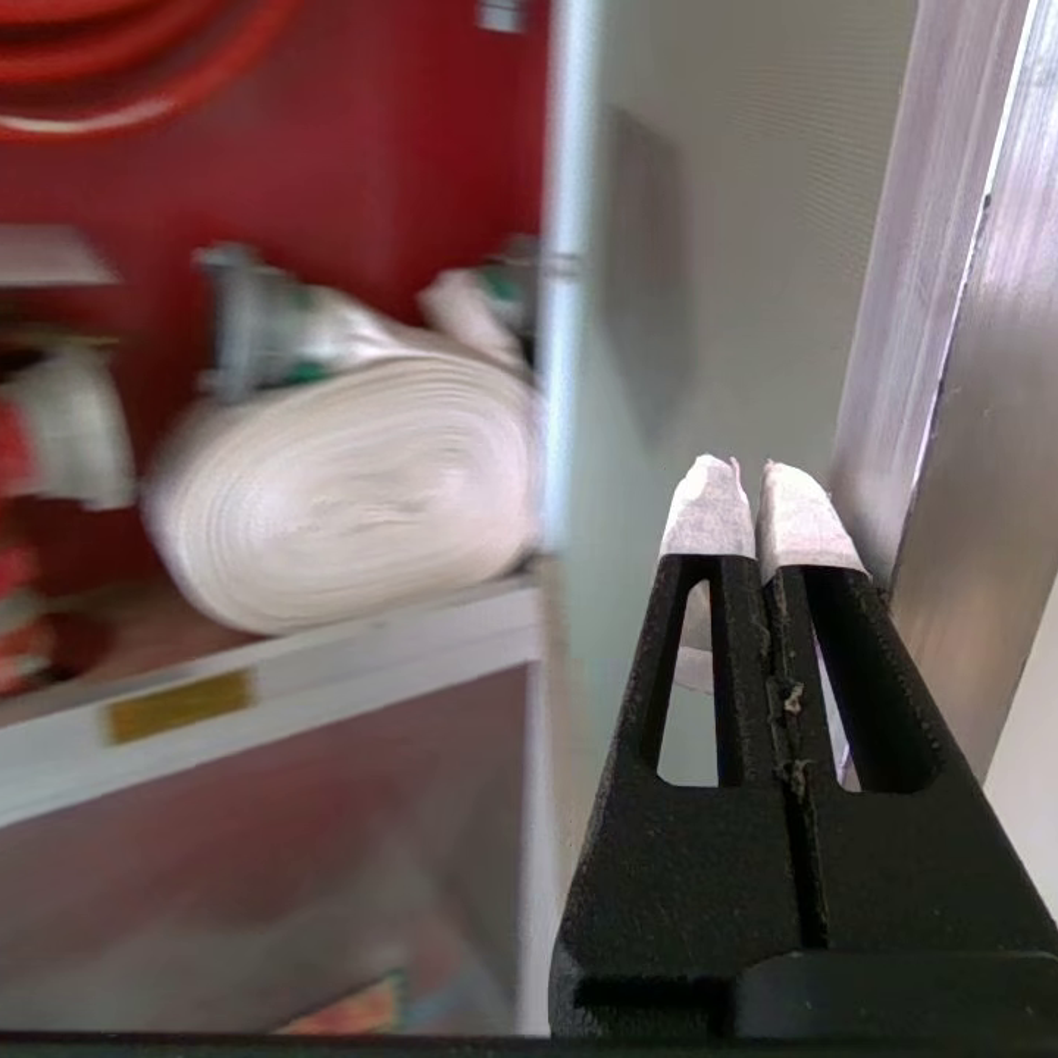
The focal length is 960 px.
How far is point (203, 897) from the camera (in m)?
0.731
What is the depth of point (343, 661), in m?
0.705
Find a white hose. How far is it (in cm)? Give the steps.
Position in the image: (343, 490)
Opposite edges: (157, 546), (535, 440)
Apparent size = √((535 − 157)² + (546 − 440)²) = 393 px
Actual size ≈ 27.6 cm
Depth = focal length × actual size / apparent size = 960 × 27.6 / 393 = 67.4 cm
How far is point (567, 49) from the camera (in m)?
0.620
